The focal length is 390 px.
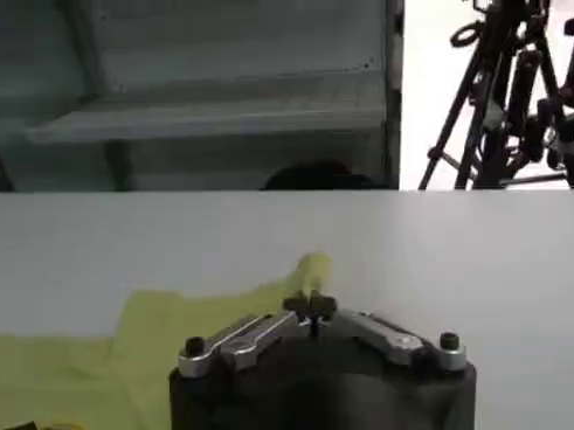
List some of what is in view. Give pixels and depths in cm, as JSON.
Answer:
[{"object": "shirt", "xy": [50, 363], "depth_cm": 22.9}]

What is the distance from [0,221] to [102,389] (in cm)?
29.4

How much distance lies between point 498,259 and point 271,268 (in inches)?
6.16

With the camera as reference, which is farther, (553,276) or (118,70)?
(118,70)

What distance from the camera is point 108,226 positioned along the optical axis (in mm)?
369

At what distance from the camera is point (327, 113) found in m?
0.812

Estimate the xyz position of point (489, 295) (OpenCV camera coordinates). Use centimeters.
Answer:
(12.3, 4.9, 22.9)

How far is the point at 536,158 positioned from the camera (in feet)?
2.843

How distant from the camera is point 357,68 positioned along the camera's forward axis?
3.597ft

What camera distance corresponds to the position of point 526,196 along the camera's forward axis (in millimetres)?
320

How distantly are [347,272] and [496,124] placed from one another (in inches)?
27.71

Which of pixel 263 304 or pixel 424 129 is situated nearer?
pixel 263 304

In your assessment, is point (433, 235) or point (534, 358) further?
point (433, 235)

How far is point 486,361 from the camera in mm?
190

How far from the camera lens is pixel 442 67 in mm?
1080

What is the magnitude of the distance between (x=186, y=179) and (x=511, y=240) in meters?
1.210

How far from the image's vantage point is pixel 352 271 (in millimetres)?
266

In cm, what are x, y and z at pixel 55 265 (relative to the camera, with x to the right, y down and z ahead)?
(-18.9, 4.2, 32.0)
